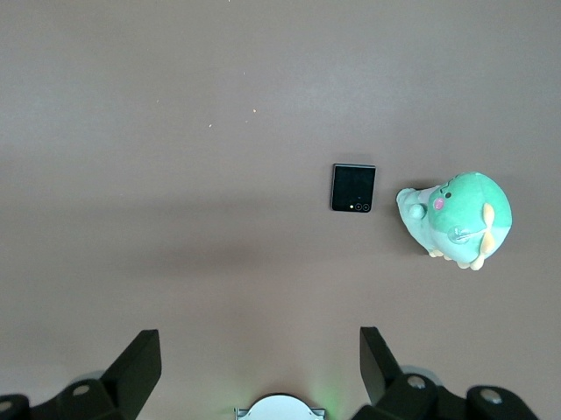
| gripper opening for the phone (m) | 0.07 |
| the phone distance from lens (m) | 0.59 |
